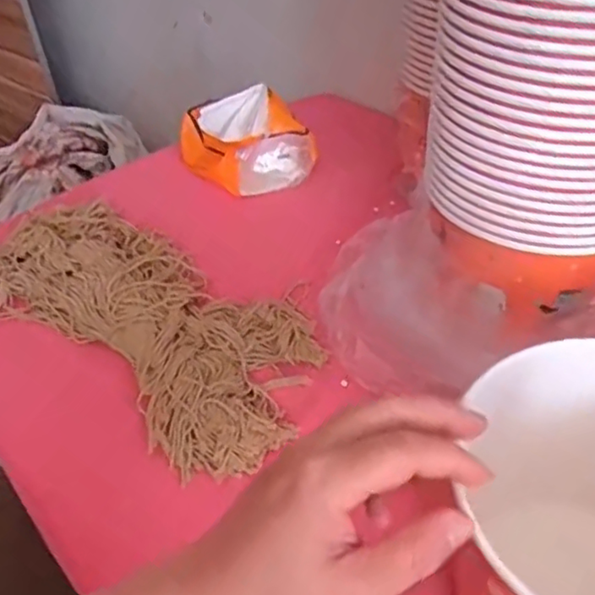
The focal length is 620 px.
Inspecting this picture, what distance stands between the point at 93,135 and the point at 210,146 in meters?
0.586

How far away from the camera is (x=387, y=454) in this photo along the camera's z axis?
0.246 metres

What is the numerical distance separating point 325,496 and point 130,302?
32.9 centimetres

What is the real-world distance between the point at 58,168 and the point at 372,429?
1111 millimetres

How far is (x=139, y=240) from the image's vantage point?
0.622 meters

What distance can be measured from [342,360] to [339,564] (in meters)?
0.267

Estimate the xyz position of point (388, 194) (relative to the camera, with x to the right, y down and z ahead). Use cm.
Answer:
(9.9, -11.2, 67.8)

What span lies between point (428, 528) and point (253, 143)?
0.538 metres

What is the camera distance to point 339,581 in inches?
9.32

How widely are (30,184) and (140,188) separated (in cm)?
54.2

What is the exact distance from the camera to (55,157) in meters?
1.191

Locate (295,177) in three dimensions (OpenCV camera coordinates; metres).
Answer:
(-0.002, -0.138, 0.720)

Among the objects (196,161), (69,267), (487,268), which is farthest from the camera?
(196,161)

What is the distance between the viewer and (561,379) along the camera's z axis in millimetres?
338

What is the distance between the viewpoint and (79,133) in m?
1.193

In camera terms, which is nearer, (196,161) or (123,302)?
(123,302)

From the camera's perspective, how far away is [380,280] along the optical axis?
50.9 cm

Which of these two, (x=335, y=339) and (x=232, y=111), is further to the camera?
(x=232, y=111)

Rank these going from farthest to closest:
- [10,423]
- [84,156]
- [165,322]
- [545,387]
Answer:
[84,156] > [10,423] > [165,322] > [545,387]

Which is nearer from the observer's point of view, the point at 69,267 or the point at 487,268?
the point at 487,268

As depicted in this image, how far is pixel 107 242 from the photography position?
60.7cm

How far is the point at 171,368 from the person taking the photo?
462 mm

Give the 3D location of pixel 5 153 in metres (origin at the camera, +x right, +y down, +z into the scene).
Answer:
(-0.562, -0.277, 1.197)
